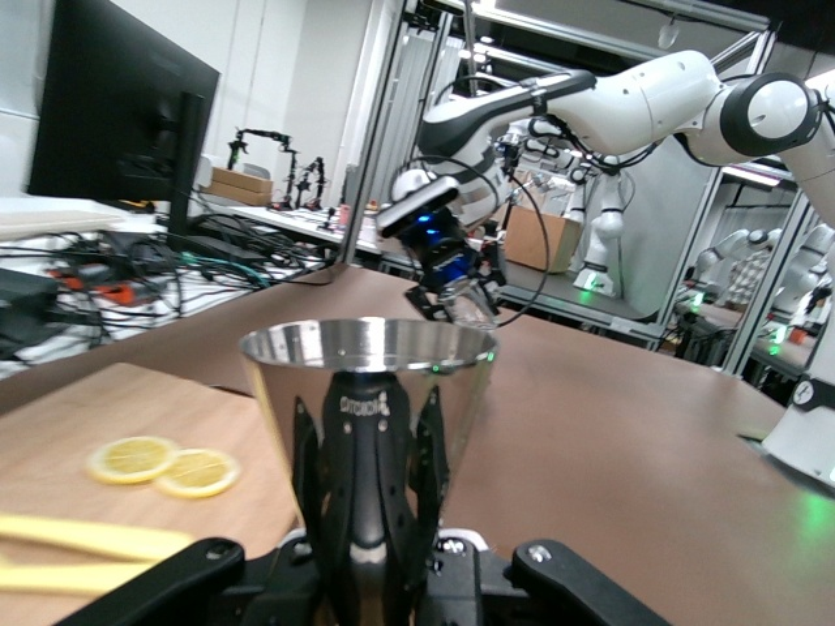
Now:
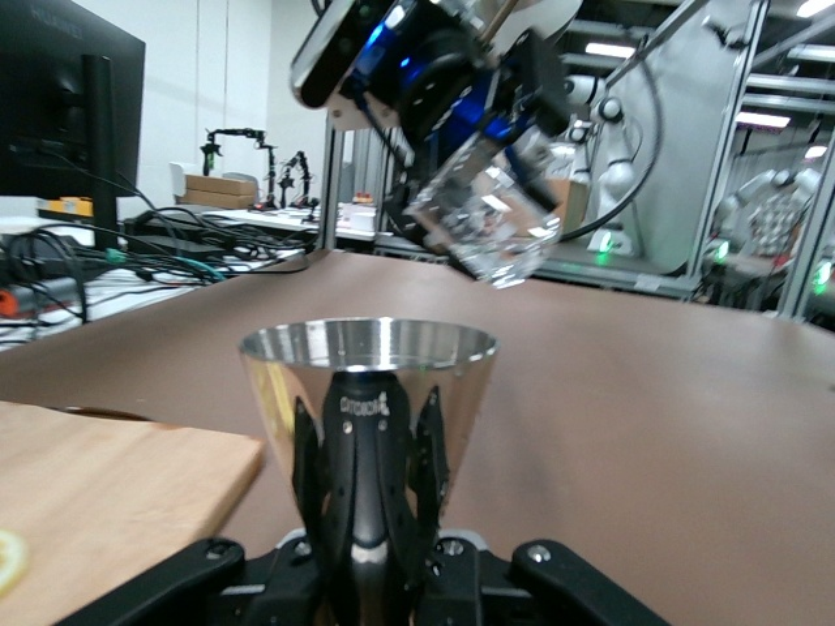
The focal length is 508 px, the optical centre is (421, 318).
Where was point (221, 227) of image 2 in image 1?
[260, 235]
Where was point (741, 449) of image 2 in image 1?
[653, 468]
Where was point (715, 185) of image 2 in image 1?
[692, 243]
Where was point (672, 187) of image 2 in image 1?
[655, 240]
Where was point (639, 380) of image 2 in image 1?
[593, 411]
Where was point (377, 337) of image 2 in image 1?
moved
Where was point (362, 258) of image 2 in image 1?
[376, 276]
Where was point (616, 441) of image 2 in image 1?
[567, 452]
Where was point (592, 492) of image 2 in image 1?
[545, 480]
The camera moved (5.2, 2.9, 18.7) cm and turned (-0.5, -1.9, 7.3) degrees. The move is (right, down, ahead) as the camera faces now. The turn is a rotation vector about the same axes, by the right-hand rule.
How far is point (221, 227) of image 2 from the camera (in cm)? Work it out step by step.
In image 1: (260, 235)
Lens distortion: small
Corrected for the turn = (260, 235) rotated by (0.5, 1.9, -7.3) degrees = (269, 251)
Parallax in x = 269 - 221 = 48 px
Pixels from centre = 269 - 421 = -152 px
Depth = (focal length × move right - pixels from centre × move ahead) / parallax = (508 × 5.2 - (-152) × 18.7) / 48 = (2641.6 - (-2842.4)) / 48 = 5484 / 48 = 114.2 cm
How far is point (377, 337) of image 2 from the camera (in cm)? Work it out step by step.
In image 1: it moved, so can't triangulate
Depth ≈ 12.5 cm
